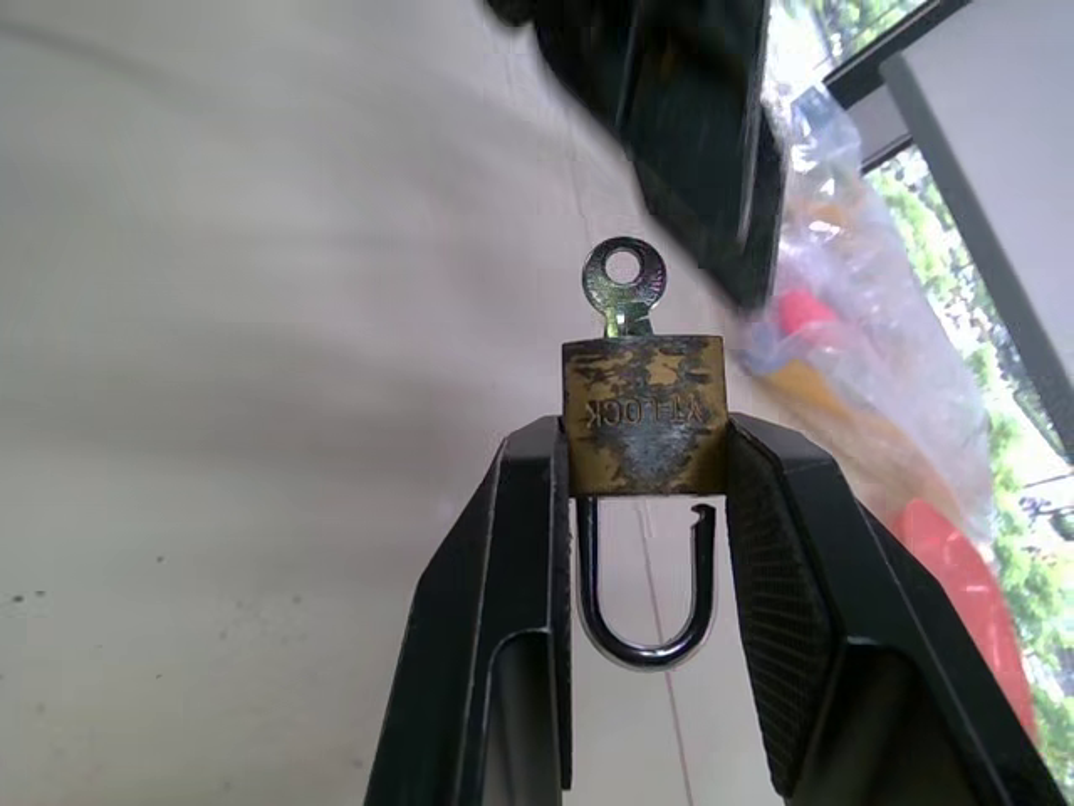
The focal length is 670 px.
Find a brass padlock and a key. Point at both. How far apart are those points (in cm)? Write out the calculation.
Brass padlock: pixel (646, 412), depth ≈ 9.7 cm
Key: pixel (621, 291), depth ≈ 10.8 cm
Difference in the image plane ≈ 2.0 cm
Depth difference = 10.8 - 9.7 = 1.1 cm
Straight-line distance = √(difference in the image plane² + depth difference²) = √(2.0² + 1.1²) = 2.3 cm
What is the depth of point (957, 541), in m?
0.41
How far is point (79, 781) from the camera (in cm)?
12.5
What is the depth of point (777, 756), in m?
0.07
